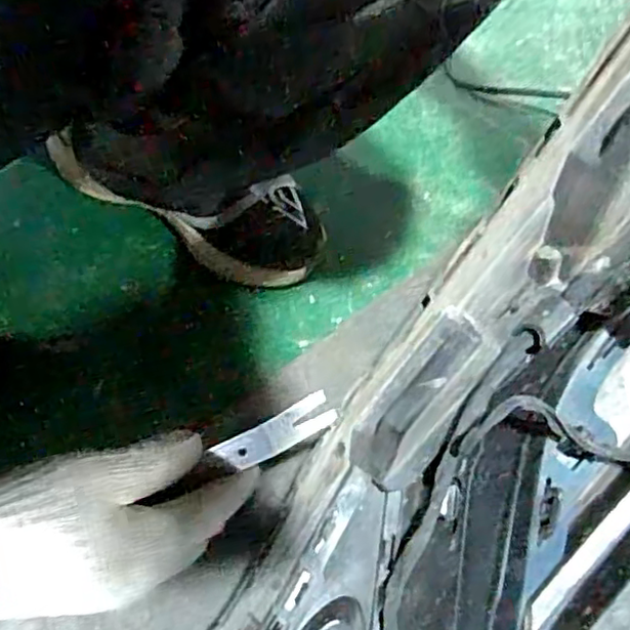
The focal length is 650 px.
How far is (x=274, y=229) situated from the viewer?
0.602m

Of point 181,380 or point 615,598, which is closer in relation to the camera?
point 615,598

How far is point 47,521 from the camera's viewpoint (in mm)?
296

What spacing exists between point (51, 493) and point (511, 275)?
0.289m

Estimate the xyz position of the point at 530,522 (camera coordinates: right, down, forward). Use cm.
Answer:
(12.6, 12.3, 37.9)

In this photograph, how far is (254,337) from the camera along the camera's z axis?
597 mm

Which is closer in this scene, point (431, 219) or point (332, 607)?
point (332, 607)

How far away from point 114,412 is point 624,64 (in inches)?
17.49

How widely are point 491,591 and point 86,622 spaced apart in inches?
11.54

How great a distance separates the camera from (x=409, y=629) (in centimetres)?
40.5

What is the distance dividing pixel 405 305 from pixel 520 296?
0.212 m

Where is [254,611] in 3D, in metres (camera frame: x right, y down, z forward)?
(-0.040, 0.195, 0.406)

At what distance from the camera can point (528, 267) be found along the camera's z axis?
40.9 cm

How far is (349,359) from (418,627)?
247mm

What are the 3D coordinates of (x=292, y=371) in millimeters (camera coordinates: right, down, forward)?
(-21, 51, 573)

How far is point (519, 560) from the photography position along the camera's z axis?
379mm

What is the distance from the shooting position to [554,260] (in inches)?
15.77

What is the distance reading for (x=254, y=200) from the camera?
597 mm

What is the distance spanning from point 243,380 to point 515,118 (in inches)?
16.83

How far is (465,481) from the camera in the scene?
41.6cm

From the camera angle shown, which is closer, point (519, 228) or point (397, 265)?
point (519, 228)

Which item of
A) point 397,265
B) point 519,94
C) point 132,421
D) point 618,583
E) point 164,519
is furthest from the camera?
point 519,94

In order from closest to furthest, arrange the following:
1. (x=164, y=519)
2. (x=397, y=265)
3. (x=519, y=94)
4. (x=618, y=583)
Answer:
(x=164, y=519) → (x=618, y=583) → (x=397, y=265) → (x=519, y=94)
